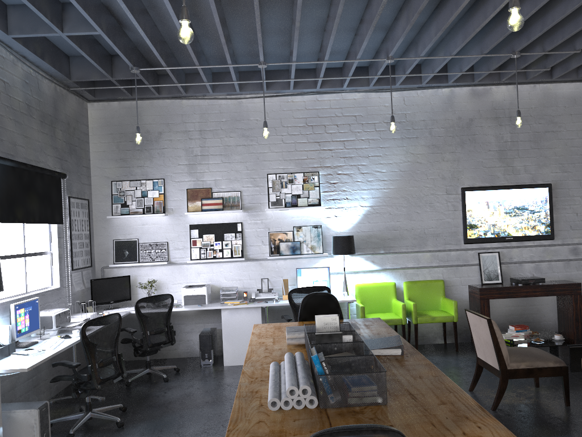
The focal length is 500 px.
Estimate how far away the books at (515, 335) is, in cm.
620.9
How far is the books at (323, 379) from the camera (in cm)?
241.6
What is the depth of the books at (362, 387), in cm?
243.2
